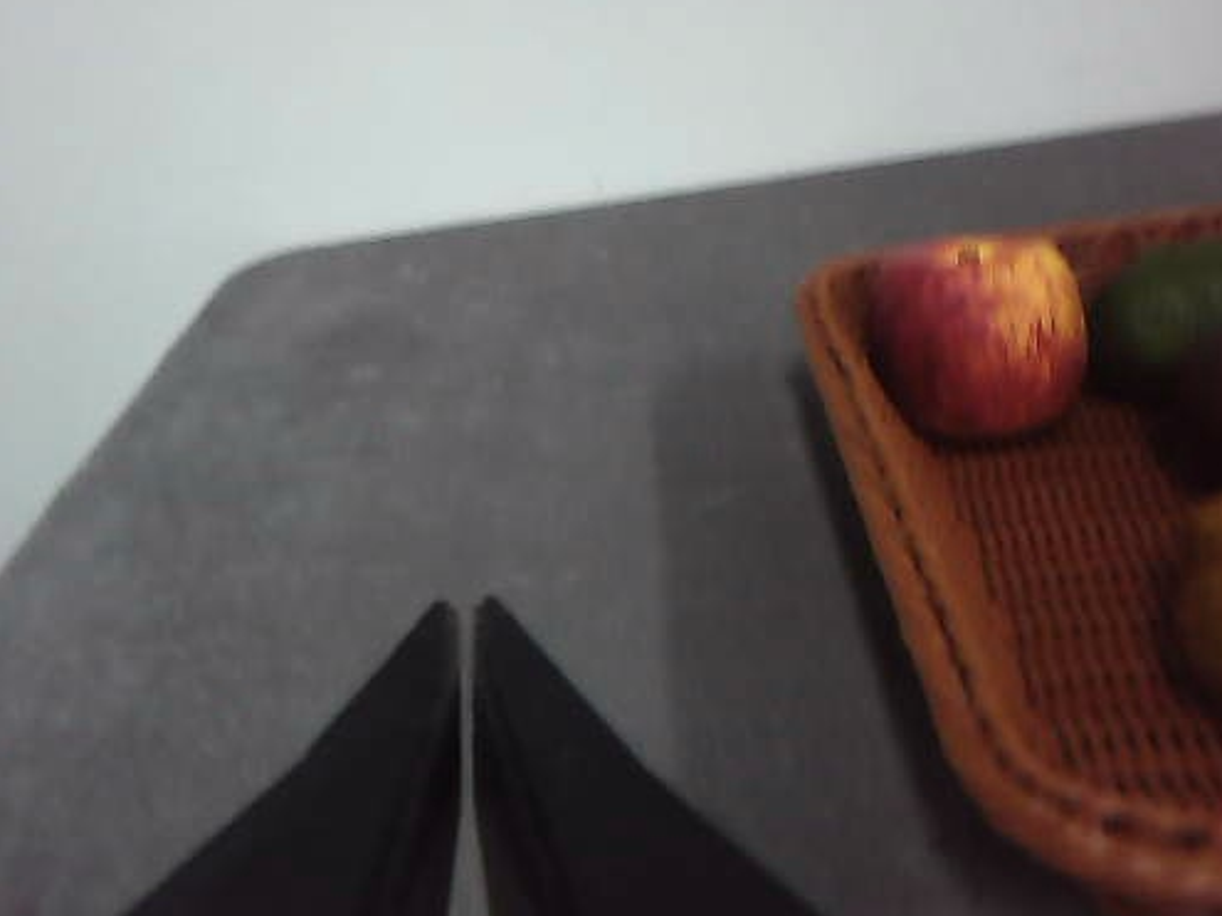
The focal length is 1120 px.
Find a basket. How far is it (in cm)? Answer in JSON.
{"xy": [1028, 554], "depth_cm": 35.3}
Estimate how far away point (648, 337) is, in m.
0.56
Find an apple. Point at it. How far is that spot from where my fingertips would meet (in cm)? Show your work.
Where the fingertips would meet: at (476, 633), depth ~ 12.3 cm
Apple: at (973, 314), depth ~ 37.6 cm
Forward = object depth - fingertip depth = 37.6 - 12.3 = 25.3 cm
Right of the fingertips ~ 16.8 cm
Down from the fingertips ~ -4.6 cm
Total distance = sqrt(forward**2 + right**2 + down**2) = sqrt(25.3**2 + 16.8**2 + (-4.6)**2) = 30.7 cm
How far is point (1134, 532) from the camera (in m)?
0.35
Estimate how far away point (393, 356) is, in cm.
60.4
